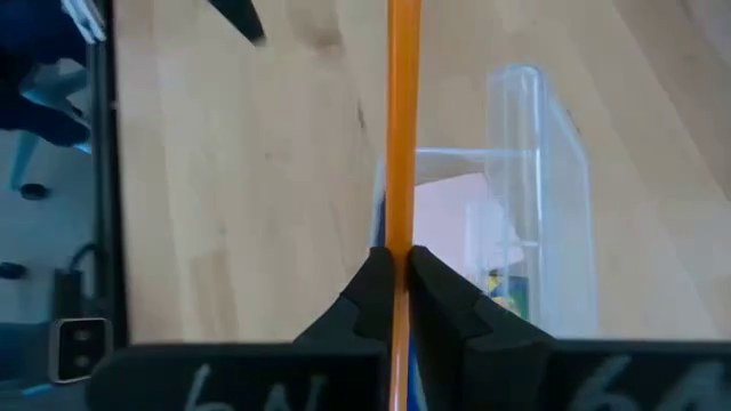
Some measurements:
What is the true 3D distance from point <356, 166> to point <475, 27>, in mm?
168
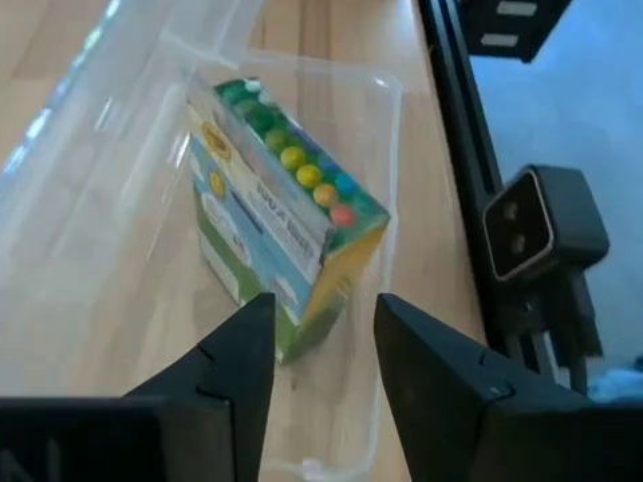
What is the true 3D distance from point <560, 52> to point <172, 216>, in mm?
1807
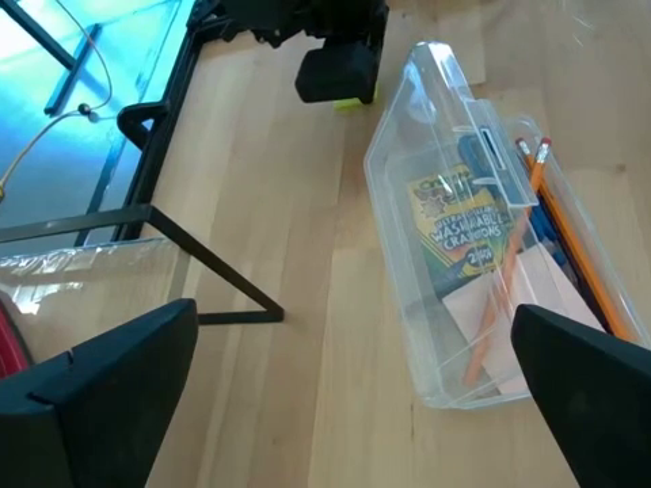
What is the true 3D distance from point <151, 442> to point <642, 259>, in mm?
341
